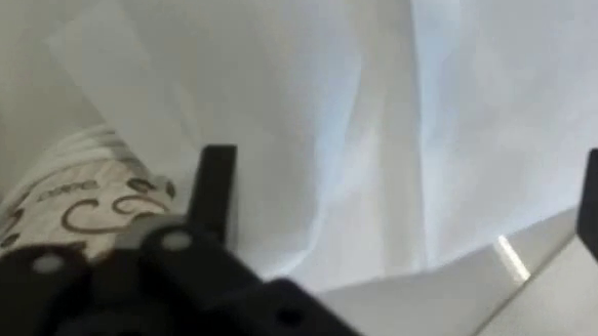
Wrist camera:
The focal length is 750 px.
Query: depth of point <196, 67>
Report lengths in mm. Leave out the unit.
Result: 208
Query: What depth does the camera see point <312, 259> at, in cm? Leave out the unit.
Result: 23.8
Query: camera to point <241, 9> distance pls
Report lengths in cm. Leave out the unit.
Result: 20.0
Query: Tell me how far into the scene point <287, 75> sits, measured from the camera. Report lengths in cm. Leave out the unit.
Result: 20.8
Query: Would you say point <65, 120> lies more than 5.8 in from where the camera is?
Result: yes
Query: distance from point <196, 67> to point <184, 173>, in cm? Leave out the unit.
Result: 3.2
